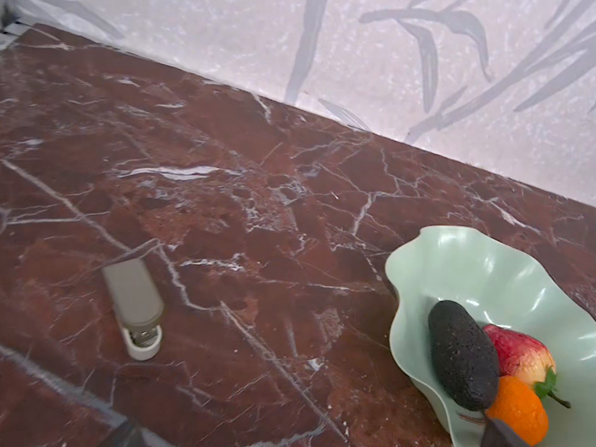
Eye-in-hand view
**Picture the camera frozen in place: which way must the fruit bowl at (452, 263) move to reach the horizontal centre of the image?**
Left.

**Can you tell if your hand is to the left of the wrinkled round orange at (516, 407)?**
Yes.

**In the frame, are the jaws right or left of the dark avocado?**
Left.

**From the dark avocado at (463, 350) to the red strawberry at (527, 362): what is the 3D move in camera-relative left/right, up/down and forward/back? In centimetres, please. Roughly is fine.**
6 cm right, then 2 cm down, then 2 cm forward.

**From the fruit bowl at (452, 263), is the wrinkled round orange at (516, 407) down or up in the frame?**
Down.

